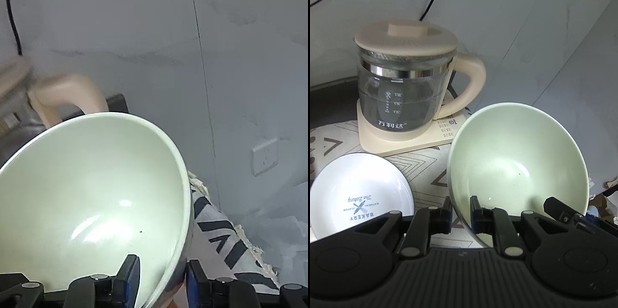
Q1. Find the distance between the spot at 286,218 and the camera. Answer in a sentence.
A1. By my estimate, the spot at 286,218 is 803 mm from the camera.

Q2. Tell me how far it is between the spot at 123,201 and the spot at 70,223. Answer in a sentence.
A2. The vector from the spot at 123,201 to the spot at 70,223 has a length of 40 mm.

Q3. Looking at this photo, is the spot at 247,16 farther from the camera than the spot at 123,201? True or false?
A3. true

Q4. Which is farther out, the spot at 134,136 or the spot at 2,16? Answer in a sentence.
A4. Of the spot at 134,136 and the spot at 2,16, the more distant from the viewpoint is the spot at 2,16.

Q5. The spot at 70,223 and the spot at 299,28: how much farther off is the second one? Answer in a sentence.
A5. In this image, the spot at 299,28 is behind the spot at 70,223 by roughly 408 mm.

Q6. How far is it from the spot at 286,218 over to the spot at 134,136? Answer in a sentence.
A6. Going straight from the spot at 286,218 to the spot at 134,136 covers 757 mm.

